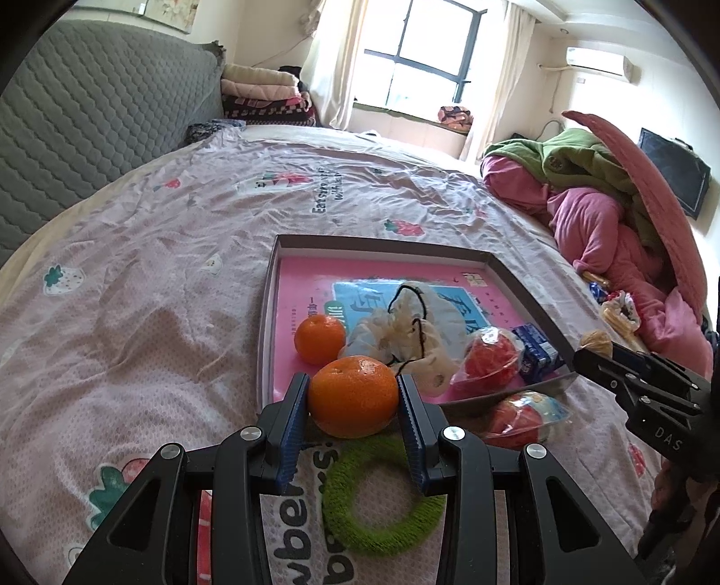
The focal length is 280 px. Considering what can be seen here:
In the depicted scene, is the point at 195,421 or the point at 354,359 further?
the point at 195,421

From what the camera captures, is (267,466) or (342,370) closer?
(267,466)

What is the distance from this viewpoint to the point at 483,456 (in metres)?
0.062

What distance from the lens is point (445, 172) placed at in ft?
2.755

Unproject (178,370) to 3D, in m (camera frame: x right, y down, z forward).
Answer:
(-0.140, 0.049, 0.184)

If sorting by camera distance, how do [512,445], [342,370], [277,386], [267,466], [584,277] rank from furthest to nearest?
[584,277]
[277,386]
[512,445]
[342,370]
[267,466]

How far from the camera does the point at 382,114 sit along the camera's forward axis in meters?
2.264

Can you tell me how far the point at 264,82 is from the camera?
122.7cm

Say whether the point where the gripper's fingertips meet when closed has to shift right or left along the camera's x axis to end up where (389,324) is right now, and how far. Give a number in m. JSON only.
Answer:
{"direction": "right", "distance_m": 0.025}

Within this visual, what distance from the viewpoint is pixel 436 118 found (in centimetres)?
229.0

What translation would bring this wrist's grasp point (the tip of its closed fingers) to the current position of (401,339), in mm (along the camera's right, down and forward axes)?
(33, -13, 64)

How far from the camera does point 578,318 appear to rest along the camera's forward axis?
35.1cm

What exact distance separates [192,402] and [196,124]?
1298 mm

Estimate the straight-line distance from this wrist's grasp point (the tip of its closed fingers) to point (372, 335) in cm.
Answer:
7.5

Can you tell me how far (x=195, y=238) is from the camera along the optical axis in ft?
0.997

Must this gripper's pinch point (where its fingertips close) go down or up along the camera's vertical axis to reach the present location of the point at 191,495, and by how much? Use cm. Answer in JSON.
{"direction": "down", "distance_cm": 1.9}

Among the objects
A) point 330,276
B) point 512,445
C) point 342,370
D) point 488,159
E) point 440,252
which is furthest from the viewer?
point 488,159

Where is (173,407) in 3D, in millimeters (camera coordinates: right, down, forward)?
(-127, 69, 155)

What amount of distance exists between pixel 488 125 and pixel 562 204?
93.38 inches

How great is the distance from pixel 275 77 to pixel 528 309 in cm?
185.5

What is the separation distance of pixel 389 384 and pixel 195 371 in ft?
0.534

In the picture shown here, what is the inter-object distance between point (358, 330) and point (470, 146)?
3.071 metres

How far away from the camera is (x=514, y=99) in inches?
79.59

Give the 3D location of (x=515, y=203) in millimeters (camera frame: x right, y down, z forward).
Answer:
(558, -369, 804)

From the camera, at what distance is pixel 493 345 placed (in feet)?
0.625

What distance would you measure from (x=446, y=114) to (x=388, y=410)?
3.091 meters

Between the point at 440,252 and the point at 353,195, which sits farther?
the point at 353,195
